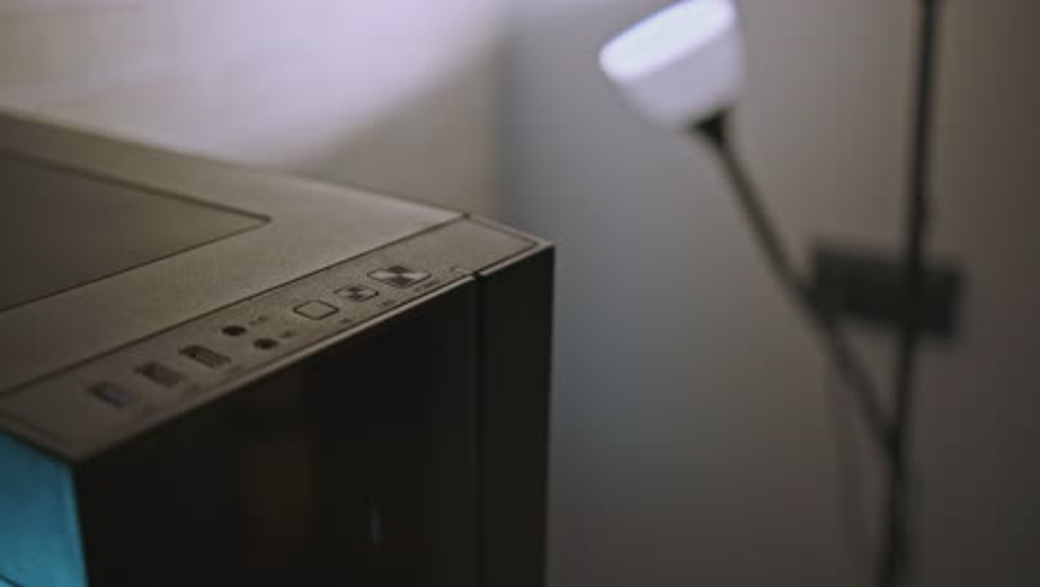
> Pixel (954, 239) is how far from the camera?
Around 167.6 cm.
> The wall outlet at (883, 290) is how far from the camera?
Around 172.9 cm.
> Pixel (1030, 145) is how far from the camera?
Around 161.0 cm.
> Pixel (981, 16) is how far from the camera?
Around 159.9 cm.
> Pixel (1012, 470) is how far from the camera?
Around 172.0 cm.
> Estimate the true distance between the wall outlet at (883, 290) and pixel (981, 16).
Close to 29.0 cm.
